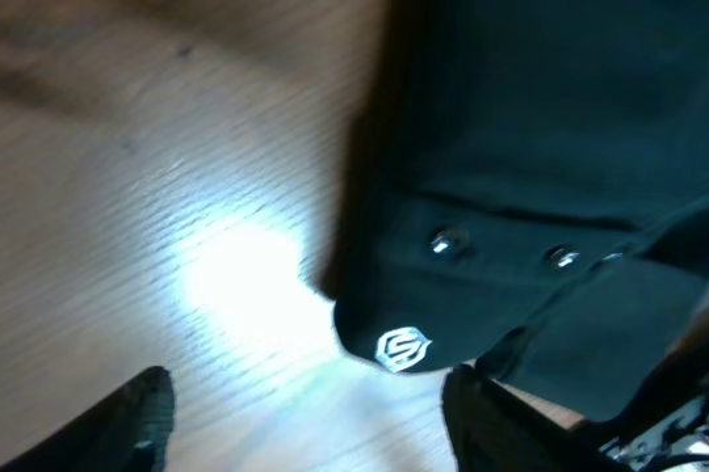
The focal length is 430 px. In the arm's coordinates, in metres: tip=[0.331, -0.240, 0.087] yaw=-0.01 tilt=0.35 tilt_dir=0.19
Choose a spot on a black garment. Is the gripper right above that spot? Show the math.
Black garment: at (557, 156)
Spot straight below the gripper: (230, 233)
Gap right in the image ≈ 0.109 m
Gap up in the image ≈ 0.038 m
Image right, in the arm's axes = (cos(yaw), sin(yaw)) = (cos(-0.01), sin(-0.01)) = (1.000, -0.010)
Image up, in the arm's axes = (-sin(yaw), cos(yaw)) = (0.010, 1.000)
Move = gap right × image right + gap up × image up = 0.109 × (1.000, -0.010) + 0.038 × (0.010, 1.000) = (0.109, 0.037) m
Goal = tip + move = (0.331, -0.240) + (0.109, 0.037) = (0.440, -0.203) m
Distance to move = √(0.109² + 0.037²) = 0.115 m
Lined up (within 0.02 m)? 0.115 ≥ 0.02, so no
